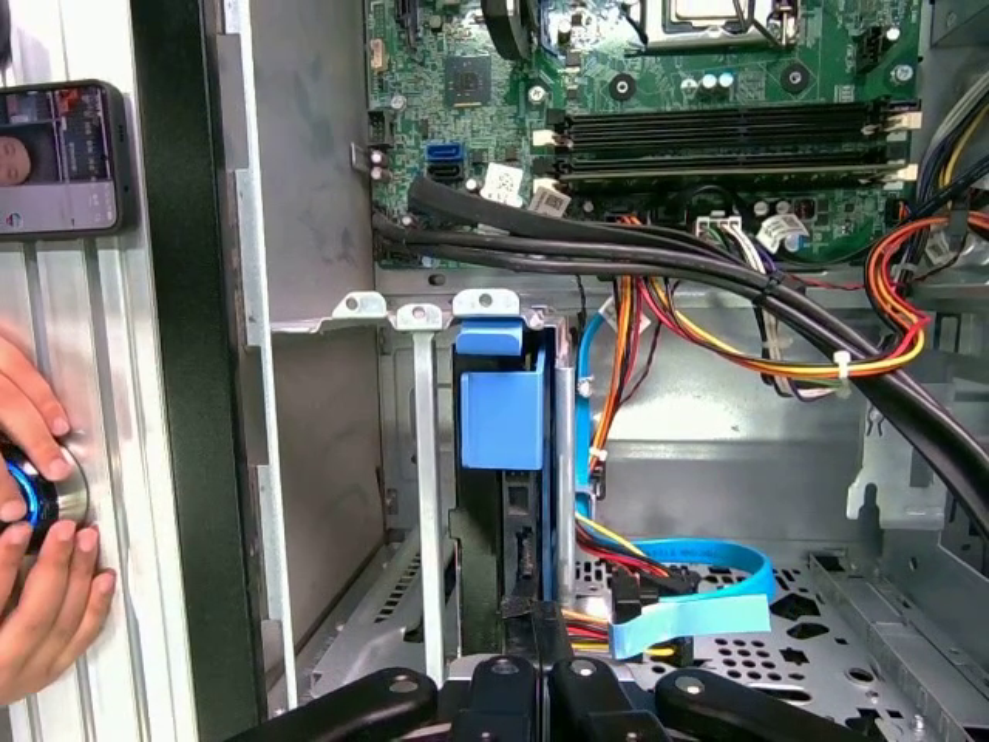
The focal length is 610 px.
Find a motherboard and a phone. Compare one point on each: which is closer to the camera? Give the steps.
Motherboard: pixel (668, 112), depth ≈ 27.1 cm
Phone: pixel (64, 130), depth ≈ 32.1 cm
Depths: 27.1 < 32.1
Answer: motherboard
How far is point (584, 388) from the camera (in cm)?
23.9
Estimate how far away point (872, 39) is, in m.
0.252
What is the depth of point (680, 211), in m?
0.266
